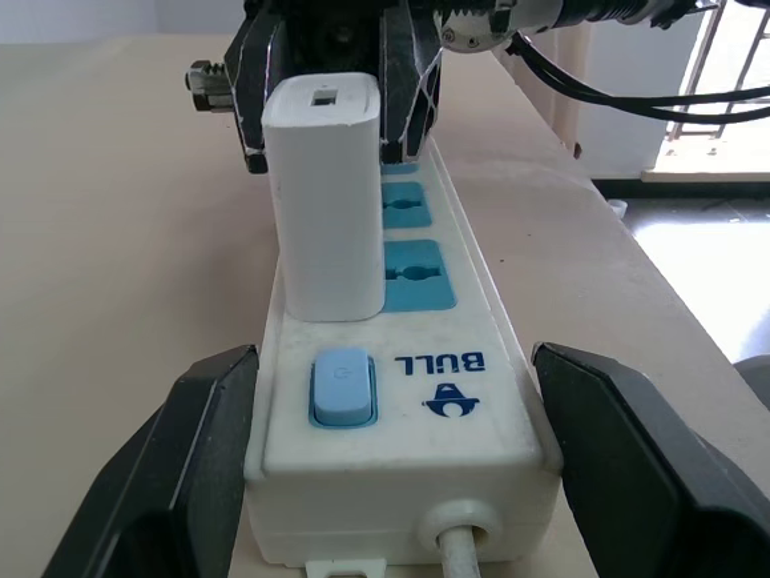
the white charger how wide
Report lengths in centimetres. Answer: Best guess: 2.1 centimeters.
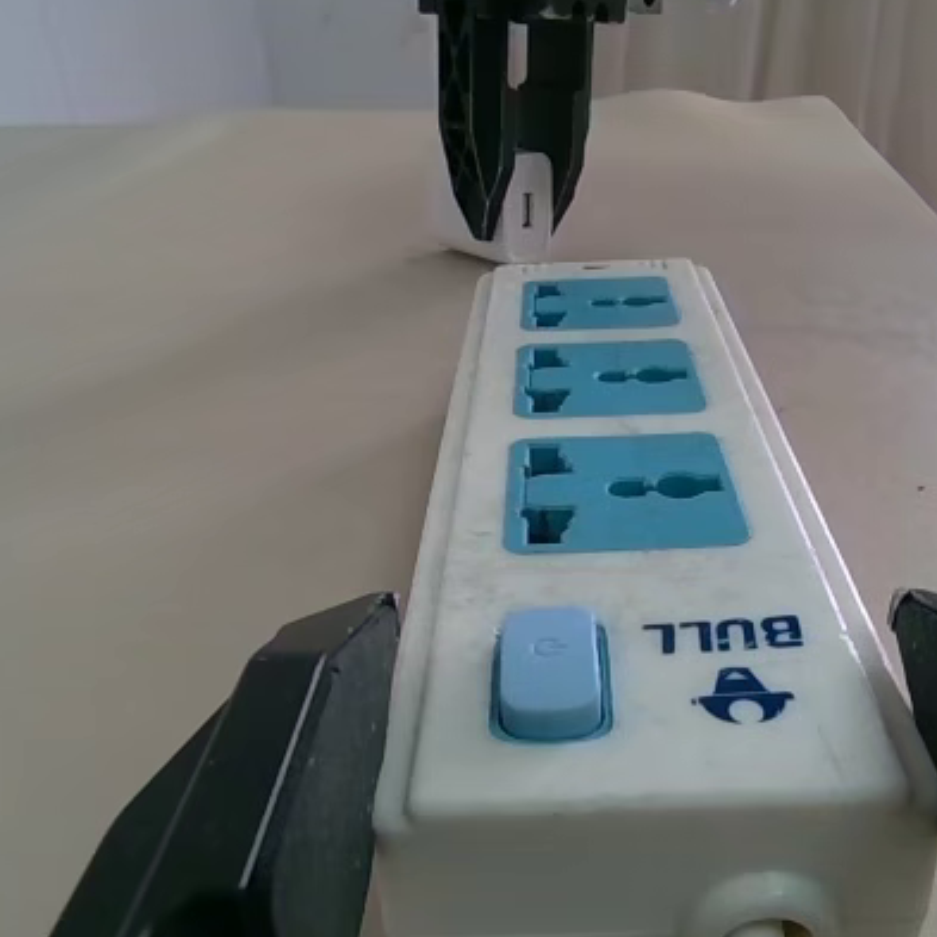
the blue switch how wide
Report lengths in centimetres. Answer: Best guess: 1.3 centimeters.
